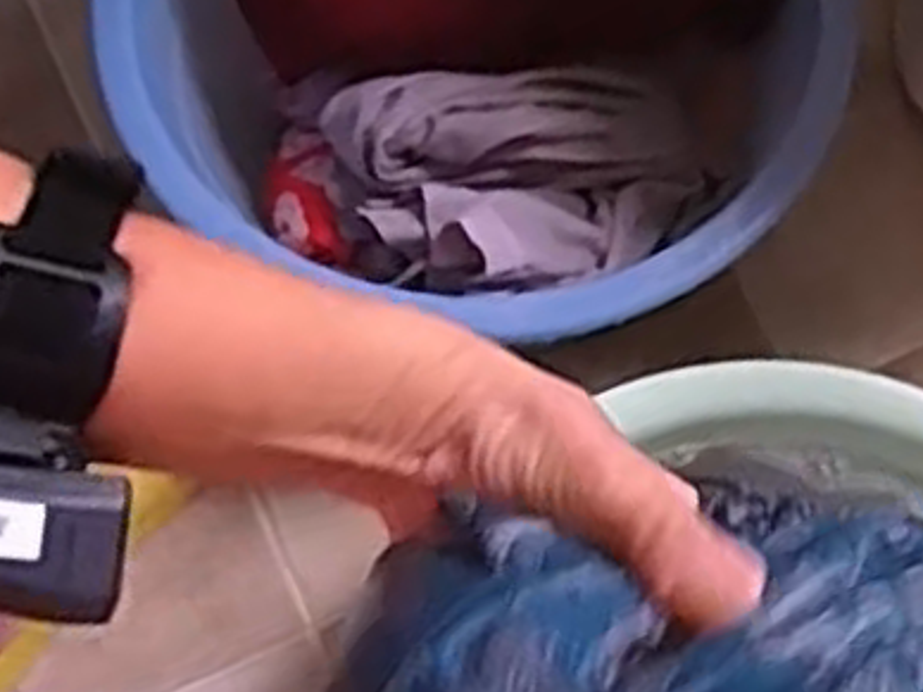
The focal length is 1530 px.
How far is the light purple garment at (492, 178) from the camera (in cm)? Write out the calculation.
Endpoints: (335, 193), (713, 173)
True span: about 18.2 cm
Apparent span = sqrt((713 - 335)^2 + (193 - 173)^2) = 379 px
Depth = focal length * true span / apparent span = 1530 * 18.2 / 379 = 73.5 cm
